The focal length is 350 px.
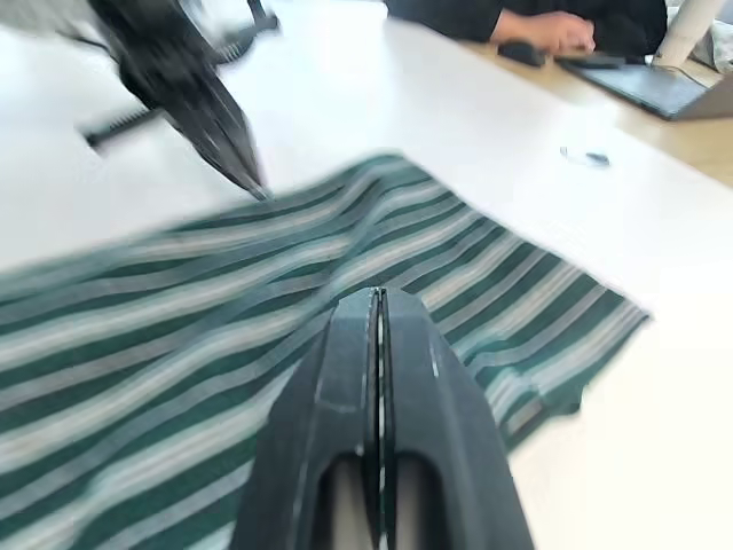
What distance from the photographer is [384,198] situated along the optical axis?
0.28 metres

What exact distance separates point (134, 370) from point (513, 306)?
0.703ft

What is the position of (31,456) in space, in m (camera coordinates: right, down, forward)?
(-0.144, 0.071, 0.145)

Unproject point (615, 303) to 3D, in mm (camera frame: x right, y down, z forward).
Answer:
(162, 9, 231)

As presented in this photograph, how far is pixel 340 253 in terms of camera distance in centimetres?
23.8

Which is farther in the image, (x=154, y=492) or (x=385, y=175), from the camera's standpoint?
(x=385, y=175)

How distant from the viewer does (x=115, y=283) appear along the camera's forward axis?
202mm

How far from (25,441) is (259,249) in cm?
14.8

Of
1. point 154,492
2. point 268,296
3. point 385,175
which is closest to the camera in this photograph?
point 154,492

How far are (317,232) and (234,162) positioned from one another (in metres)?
0.07

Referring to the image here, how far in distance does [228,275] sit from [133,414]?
0.09 metres

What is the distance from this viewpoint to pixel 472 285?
23.1 cm

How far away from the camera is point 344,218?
0.869 feet

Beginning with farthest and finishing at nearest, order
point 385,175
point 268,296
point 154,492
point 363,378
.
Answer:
point 385,175, point 268,296, point 154,492, point 363,378

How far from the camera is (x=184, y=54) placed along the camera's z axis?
0.20m

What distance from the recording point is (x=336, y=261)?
0.23m

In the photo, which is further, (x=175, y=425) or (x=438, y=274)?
(x=438, y=274)

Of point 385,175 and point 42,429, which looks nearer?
point 42,429

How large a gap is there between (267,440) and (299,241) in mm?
196

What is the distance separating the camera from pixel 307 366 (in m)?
0.07

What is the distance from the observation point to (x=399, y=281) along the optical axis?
0.22 m

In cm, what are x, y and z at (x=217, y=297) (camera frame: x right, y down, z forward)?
(-9.0, 0.4, 20.4)

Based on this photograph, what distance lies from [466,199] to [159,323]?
24.6 centimetres
